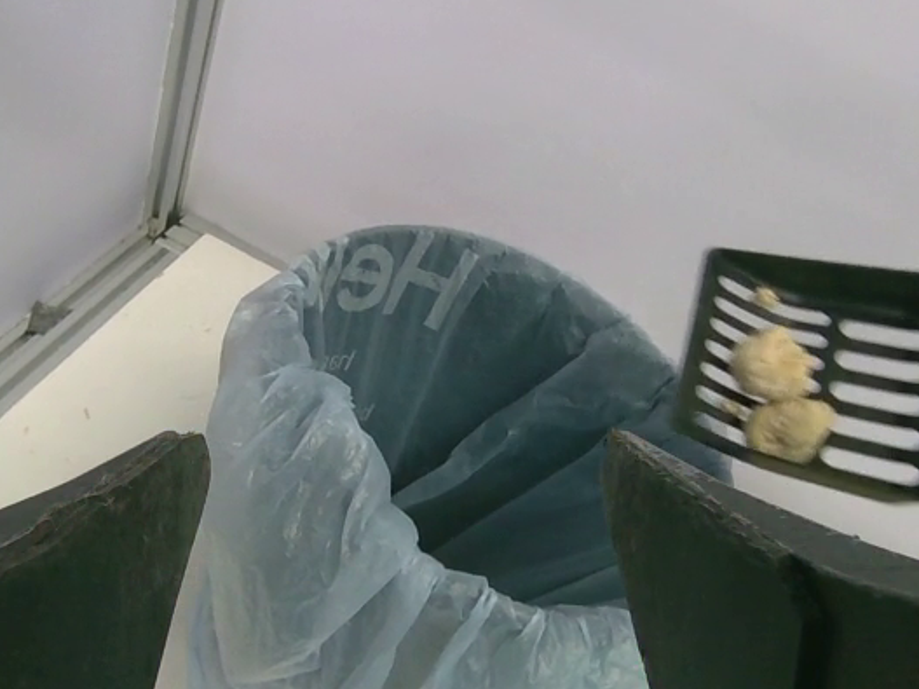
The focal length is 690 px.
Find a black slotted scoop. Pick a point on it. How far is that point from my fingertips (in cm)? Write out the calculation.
Where the fingertips would meet: at (398, 447), depth ~ 14.9 cm
Black slotted scoop: at (876, 327), depth ~ 29.7 cm
Ahead = object depth - fingertip depth = 29.7 - 14.9 = 14.8 cm
Right of the fingertips ~ 20.9 cm
Down from the fingertips ~ -3.5 cm
Distance = sqrt(ahead**2 + right**2 + down**2) = sqrt(14.8**2 + 20.9**2 + (-3.5)**2) = 25.8 cm
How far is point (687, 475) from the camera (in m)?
0.113
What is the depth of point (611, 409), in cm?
39.2
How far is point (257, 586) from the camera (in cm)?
24.2
